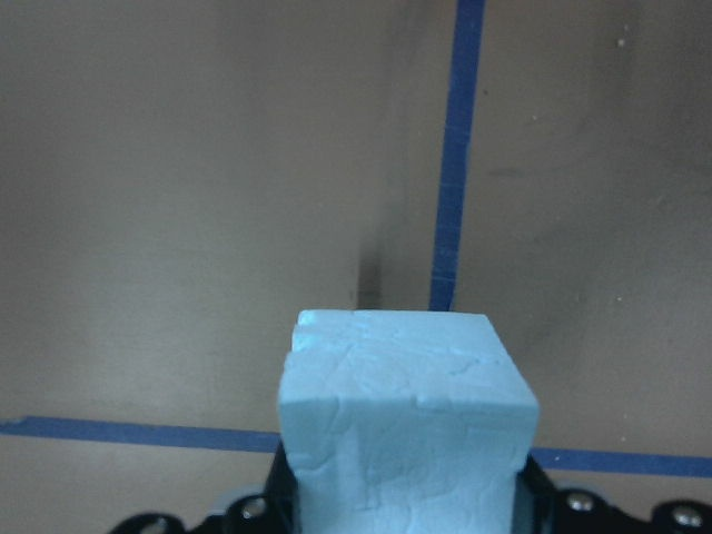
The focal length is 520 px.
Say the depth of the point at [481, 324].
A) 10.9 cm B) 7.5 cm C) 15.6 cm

C

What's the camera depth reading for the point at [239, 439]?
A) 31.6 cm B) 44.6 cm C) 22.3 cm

C

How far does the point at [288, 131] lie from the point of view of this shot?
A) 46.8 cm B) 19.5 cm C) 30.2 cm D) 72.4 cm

B

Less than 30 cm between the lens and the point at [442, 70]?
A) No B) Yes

B

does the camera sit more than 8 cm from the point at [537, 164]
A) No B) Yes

B

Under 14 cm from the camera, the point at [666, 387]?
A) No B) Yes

A

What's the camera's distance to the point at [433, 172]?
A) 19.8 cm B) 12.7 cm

A

